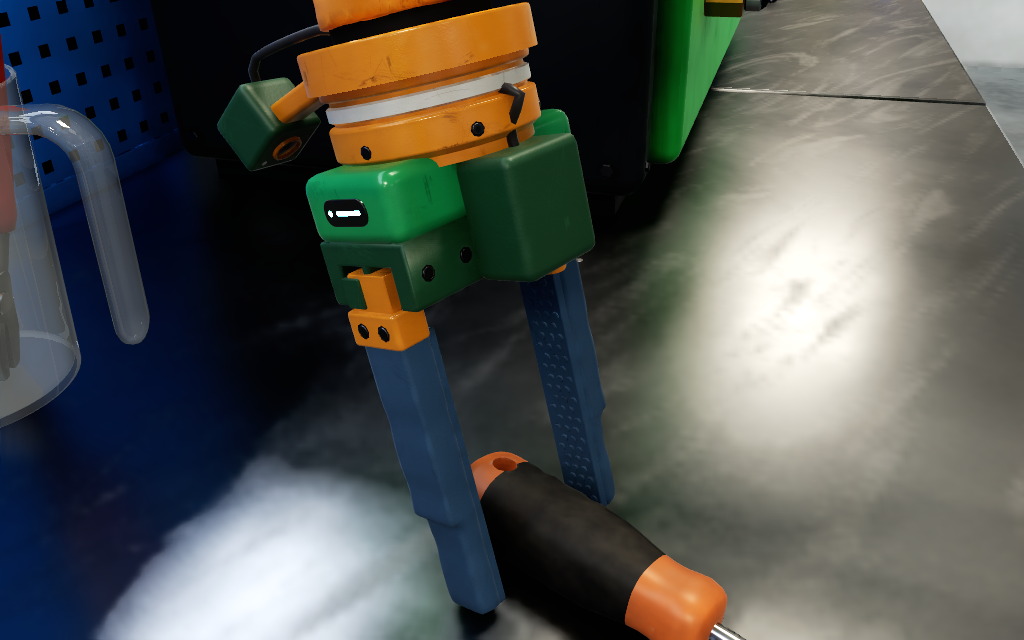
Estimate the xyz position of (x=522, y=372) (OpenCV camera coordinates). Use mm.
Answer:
(5, 26, 417)

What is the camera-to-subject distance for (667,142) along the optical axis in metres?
0.559

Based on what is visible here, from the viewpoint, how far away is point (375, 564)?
1.007 feet

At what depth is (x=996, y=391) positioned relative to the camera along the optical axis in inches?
15.50

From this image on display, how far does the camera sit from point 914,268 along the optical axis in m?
0.508

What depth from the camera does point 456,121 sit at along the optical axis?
0.227 meters

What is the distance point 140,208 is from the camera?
0.622 m

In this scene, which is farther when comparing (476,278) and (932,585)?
(932,585)

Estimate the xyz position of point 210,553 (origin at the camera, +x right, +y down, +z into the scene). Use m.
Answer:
(-0.112, 0.087, 0.314)

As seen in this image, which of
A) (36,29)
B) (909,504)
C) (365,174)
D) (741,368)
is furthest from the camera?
(36,29)

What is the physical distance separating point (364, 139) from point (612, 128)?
1.074 feet

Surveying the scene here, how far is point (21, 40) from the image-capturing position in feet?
1.881

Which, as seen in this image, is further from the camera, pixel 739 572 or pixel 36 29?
pixel 36 29

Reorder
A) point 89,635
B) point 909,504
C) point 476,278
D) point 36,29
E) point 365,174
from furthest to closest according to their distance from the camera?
point 36,29
point 909,504
point 89,635
point 476,278
point 365,174

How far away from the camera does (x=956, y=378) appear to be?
0.404 meters

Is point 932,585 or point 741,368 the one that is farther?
point 741,368

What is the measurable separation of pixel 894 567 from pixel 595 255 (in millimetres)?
279

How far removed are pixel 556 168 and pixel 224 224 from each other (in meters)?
0.415

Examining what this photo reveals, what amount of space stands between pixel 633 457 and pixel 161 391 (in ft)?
0.750

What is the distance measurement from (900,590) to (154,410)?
1.059 ft

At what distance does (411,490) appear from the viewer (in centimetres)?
27.0

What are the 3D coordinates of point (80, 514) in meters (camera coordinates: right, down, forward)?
(-0.171, 0.077, 0.334)

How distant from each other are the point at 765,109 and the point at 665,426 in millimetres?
536
